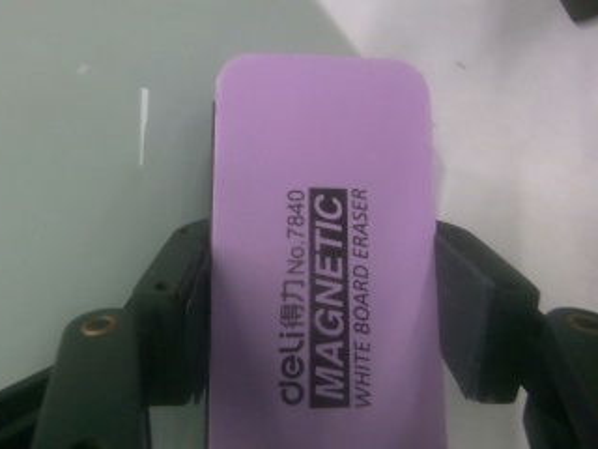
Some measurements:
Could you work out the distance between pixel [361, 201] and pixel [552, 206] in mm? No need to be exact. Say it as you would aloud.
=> one hundred thirty-six millimetres
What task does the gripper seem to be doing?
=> It seems to be grasping or holding a whiteboard eraser.
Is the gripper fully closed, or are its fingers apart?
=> The gripper's fingers are apart, with an object between them.
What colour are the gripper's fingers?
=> The gripper's fingers are black.
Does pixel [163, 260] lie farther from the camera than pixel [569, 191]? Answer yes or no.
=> no
